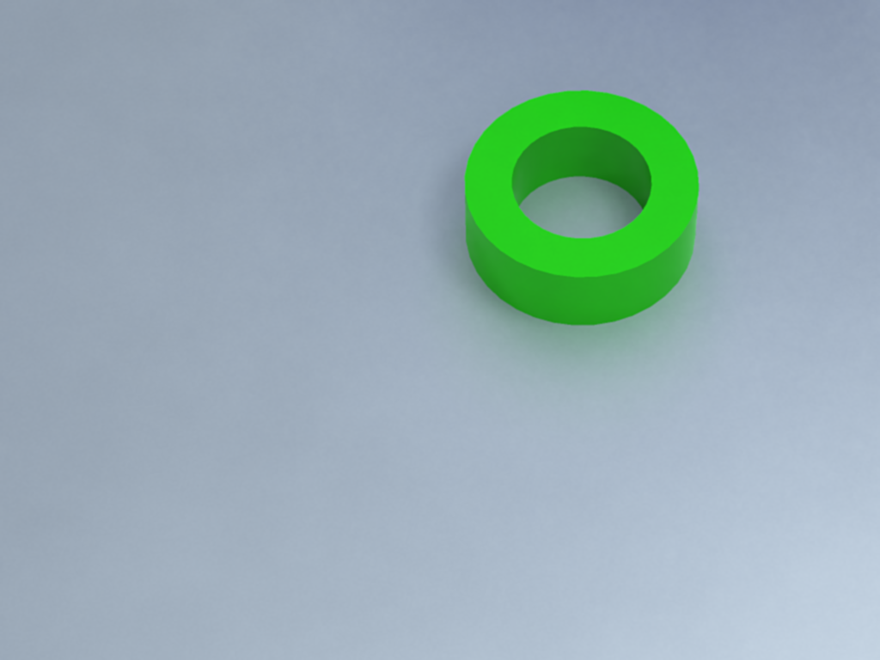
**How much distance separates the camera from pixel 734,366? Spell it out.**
Seventy-three centimetres.

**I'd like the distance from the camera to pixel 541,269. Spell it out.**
Seventy-two centimetres.

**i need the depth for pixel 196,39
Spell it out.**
Seventy-nine centimetres.

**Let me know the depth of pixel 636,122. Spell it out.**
Seventy-five centimetres.

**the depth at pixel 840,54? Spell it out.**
Seventy-eight centimetres.

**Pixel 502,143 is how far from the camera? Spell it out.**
Seventy-four centimetres.

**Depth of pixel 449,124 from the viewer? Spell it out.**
Seventy-seven centimetres.

